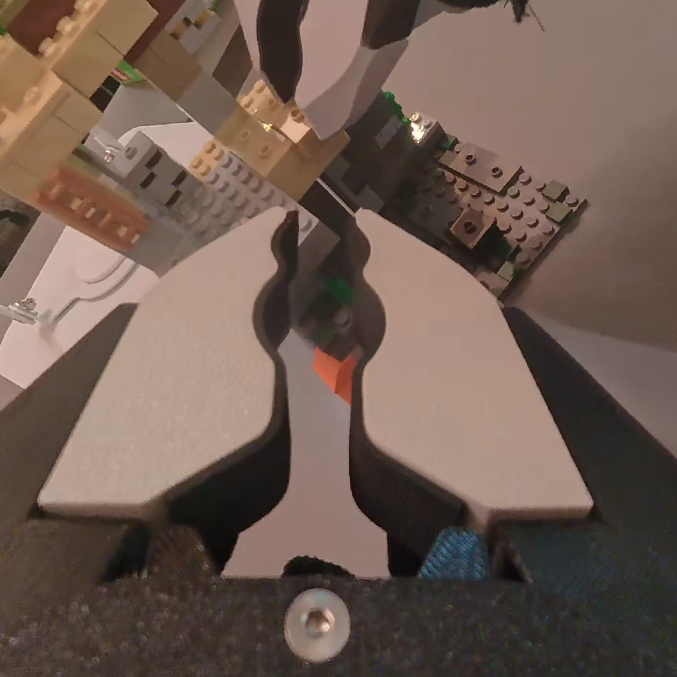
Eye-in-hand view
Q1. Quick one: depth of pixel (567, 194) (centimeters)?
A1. About 22.6 centimeters from the camera.

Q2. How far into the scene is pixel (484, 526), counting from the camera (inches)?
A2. Approximately 2.6 inches.

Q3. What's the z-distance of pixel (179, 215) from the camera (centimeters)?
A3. Its depth is about 19.8 centimeters.

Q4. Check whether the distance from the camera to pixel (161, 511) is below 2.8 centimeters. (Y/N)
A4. N.

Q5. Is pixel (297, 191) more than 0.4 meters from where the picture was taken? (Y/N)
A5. N.

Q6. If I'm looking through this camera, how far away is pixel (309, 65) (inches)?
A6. Its depth is about 5.5 inches.

